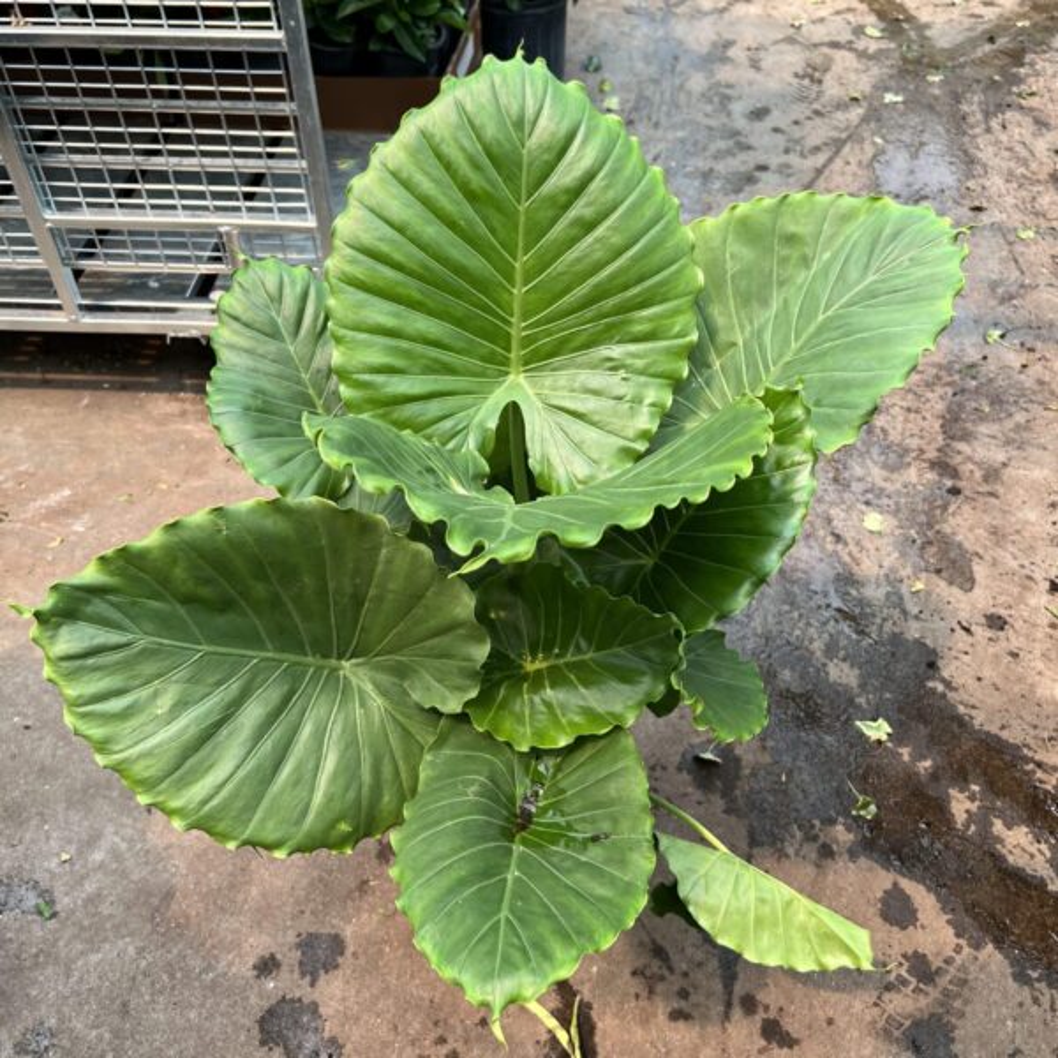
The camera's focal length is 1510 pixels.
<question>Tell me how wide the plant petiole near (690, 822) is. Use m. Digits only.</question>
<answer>0.01</answer>
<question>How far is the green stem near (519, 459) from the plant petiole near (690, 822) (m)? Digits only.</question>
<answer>0.35</answer>
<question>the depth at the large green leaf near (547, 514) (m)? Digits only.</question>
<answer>1.07</answer>
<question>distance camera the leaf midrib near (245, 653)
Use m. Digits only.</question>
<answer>1.17</answer>
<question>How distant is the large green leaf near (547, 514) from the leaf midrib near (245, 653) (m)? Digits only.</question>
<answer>0.27</answer>
